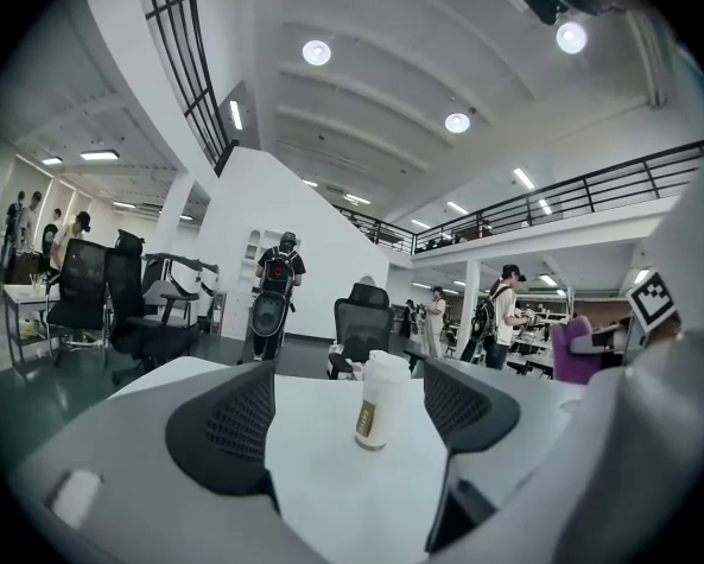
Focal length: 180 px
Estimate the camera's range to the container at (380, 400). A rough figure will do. about 1 ft
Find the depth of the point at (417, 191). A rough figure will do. about 21 ft
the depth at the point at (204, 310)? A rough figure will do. about 8 ft
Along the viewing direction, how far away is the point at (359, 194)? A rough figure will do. about 26 ft
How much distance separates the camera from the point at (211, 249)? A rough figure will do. about 9 ft
